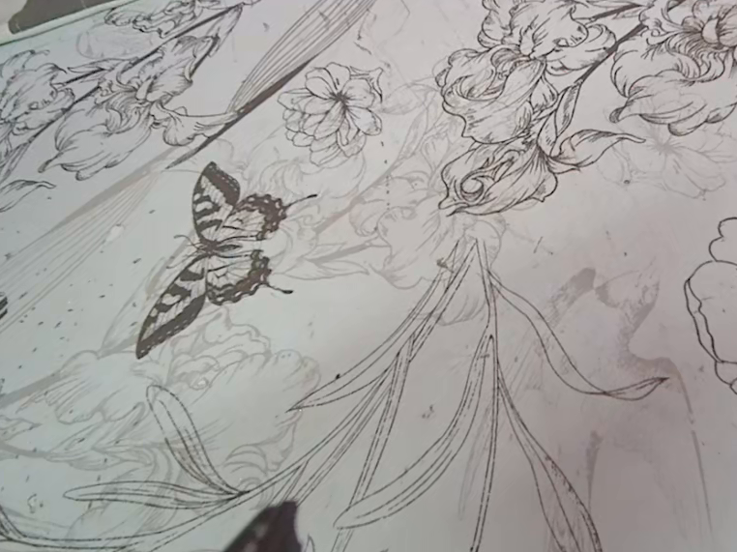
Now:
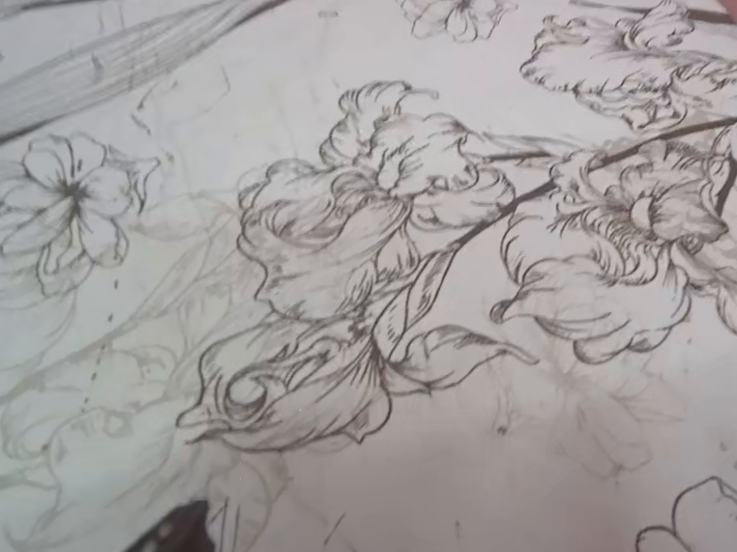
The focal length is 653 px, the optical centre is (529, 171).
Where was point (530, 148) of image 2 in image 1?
[622, 3]
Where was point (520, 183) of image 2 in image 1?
[618, 30]
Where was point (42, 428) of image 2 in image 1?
[371, 220]
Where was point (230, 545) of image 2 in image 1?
[484, 259]
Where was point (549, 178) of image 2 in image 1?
[639, 22]
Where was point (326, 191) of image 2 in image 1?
[488, 64]
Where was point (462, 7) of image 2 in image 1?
out of view
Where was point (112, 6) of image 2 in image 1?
out of view
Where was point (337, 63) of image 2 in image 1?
out of view
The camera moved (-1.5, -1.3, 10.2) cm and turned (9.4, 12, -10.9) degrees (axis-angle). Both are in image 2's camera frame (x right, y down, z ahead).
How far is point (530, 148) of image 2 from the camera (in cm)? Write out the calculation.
Match in image 1: (622, 3)
Lens distortion: small, but non-square pixels can throw off triangulation
Depth by eye ~ 25.1 cm
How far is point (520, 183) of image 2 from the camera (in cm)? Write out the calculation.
Match in image 1: (618, 30)
Lens distortion: small, but non-square pixels can throw off triangulation
Depth by eye ~ 23.8 cm
